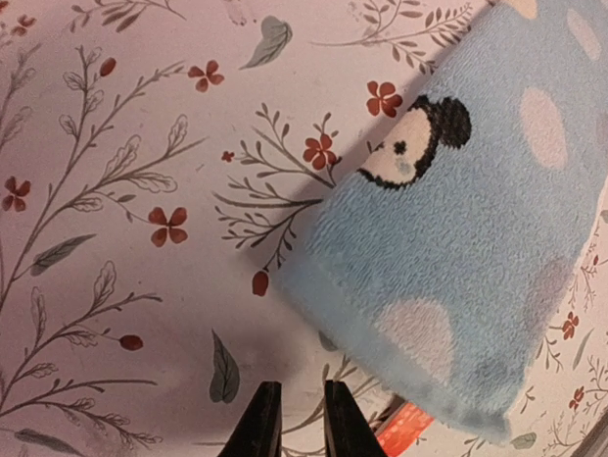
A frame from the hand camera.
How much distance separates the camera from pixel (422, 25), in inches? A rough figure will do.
5 in

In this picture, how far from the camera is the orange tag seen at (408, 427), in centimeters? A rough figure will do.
12 cm

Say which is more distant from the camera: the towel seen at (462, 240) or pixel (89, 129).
the towel seen at (462, 240)

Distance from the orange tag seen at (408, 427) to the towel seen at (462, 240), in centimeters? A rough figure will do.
8 cm

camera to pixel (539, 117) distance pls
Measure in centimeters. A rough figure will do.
14 cm

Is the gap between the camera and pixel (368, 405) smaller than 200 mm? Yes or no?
yes

